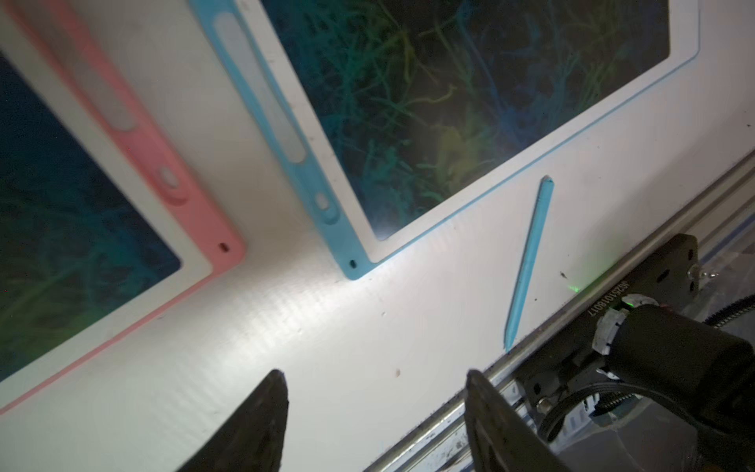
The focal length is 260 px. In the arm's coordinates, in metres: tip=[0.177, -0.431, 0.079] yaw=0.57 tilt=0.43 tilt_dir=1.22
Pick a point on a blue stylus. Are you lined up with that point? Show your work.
Blue stylus: at (546, 184)
Where the gripper would land: (340, 308)
Error right in the image ≈ 0.135 m
Error up in the image ≈ 0.063 m
Image right, in the arm's axes = (cos(yaw), sin(yaw)) = (cos(0.57), sin(0.57)) = (0.842, 0.540)
Image up, in the arm's axes = (-sin(yaw), cos(yaw)) = (-0.540, 0.842)
Move = error right · image right + error up · image up = 0.135 · (0.842, 0.540) + 0.063 · (-0.540, 0.842) = (0.080, 0.126) m
Target = tip + move = (0.177, -0.431) + (0.080, 0.126) = (0.257, -0.305) m
Distance to move = √(0.080² + 0.126²) = 0.149 m
Lined up (within 0.02 m)? 0.149 ≥ 0.02, so no
